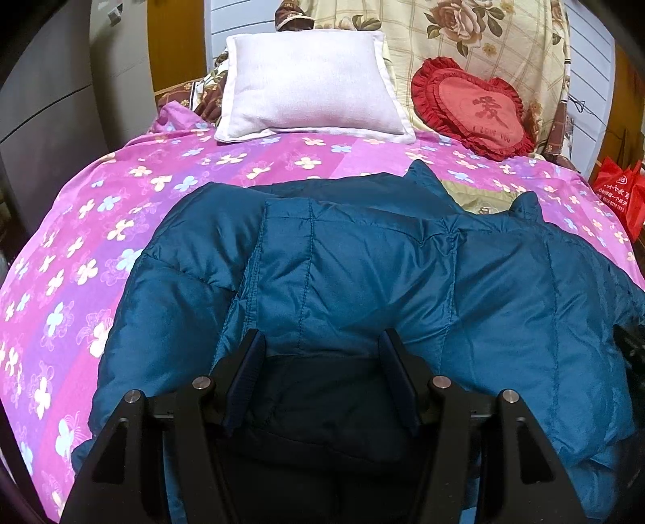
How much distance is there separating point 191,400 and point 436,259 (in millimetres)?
134

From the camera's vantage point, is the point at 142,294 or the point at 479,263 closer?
the point at 142,294

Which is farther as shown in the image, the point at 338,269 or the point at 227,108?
the point at 227,108

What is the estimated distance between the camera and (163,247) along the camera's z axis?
0.392ft

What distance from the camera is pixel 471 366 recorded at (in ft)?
0.335

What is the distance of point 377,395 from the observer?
104mm

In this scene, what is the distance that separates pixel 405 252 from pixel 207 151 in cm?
41.5

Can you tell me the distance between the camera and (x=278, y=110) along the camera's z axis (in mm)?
400

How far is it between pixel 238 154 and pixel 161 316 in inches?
13.39

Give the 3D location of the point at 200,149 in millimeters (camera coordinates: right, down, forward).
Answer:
(-233, -232, 393)

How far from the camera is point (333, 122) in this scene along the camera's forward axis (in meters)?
0.432

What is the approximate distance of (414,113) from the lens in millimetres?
588

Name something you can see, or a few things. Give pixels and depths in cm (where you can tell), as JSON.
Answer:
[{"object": "flowered quilt", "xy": [383, 160], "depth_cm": 34.5}, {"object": "white pillow", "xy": [310, 84], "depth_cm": 39.8}, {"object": "pink flowered bedspread", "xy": [81, 250]}, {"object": "red heart cushion", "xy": [476, 105], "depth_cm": 50.4}]

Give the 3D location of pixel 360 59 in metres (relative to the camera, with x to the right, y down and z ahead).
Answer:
(0.088, -0.492, 0.417)

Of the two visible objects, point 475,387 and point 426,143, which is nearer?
point 475,387

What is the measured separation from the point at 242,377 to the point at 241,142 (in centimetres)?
43.8

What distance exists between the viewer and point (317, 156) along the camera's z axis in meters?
0.343

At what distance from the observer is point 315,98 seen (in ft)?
1.325
